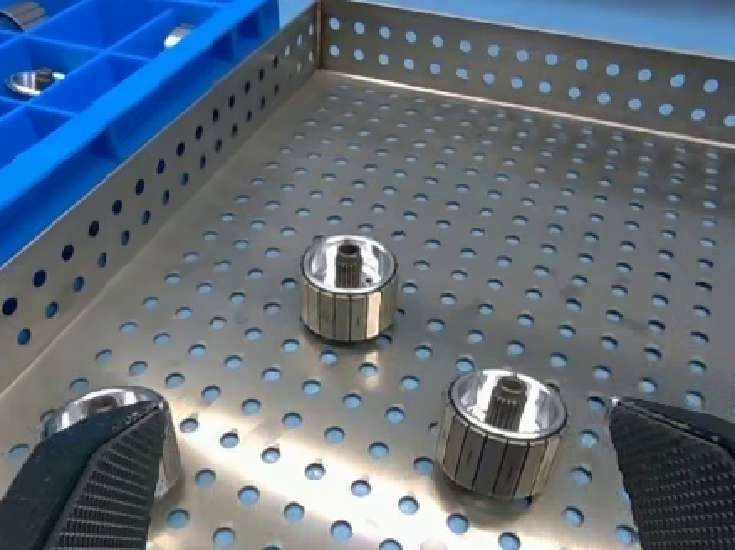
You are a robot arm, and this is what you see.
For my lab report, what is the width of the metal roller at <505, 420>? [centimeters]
3.5 centimeters
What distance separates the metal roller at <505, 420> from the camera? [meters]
0.205 meters
